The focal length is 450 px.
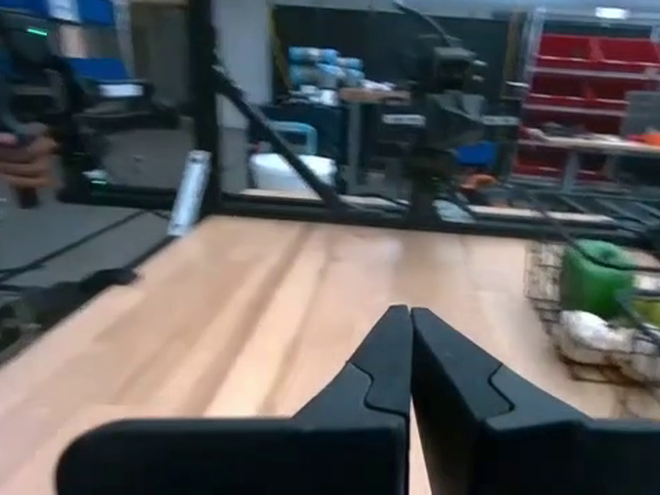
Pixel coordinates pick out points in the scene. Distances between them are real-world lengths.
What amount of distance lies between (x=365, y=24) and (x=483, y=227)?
292.4 cm

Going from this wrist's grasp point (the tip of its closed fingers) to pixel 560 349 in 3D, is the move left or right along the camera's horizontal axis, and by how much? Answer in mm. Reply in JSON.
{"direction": "right", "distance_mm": 201}

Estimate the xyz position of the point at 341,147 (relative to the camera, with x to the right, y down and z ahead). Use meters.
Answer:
(0.073, -0.579, 2.604)

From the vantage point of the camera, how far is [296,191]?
85.8 cm

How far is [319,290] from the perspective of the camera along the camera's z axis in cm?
52.4

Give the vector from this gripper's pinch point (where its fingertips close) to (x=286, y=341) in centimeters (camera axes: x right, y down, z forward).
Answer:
(-6.0, 6.9, 31.7)

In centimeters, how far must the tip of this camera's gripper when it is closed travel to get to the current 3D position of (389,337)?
2.3

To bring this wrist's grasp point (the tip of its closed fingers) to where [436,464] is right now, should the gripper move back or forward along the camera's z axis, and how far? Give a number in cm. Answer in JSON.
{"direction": "back", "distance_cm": 3.0}

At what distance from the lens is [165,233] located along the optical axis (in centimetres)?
68.9

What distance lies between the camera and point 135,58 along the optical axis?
12.173 ft

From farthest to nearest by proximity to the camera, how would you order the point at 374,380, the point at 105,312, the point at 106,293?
the point at 106,293 → the point at 105,312 → the point at 374,380

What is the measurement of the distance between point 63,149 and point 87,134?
0.048 m

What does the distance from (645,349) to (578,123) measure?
3518 mm

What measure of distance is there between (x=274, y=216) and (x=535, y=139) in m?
2.845

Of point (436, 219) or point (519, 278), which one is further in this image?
point (436, 219)

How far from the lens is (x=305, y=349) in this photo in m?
0.411

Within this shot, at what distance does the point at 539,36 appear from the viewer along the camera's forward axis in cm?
318.7

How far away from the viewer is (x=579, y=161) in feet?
10.130

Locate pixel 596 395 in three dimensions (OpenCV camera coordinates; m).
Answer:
(0.223, 0.124, 0.353)

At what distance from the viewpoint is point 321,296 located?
20.05 inches

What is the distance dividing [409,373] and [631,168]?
3681 millimetres

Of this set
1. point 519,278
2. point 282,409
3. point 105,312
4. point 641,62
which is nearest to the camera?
point 282,409

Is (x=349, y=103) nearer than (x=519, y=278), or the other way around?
(x=519, y=278)

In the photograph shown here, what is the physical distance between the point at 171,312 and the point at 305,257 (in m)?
0.198

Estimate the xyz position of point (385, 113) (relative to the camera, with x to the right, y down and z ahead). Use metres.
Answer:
(0.069, -0.163, 0.541)

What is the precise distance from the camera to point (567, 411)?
0.058m

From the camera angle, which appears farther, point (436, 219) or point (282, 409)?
point (436, 219)
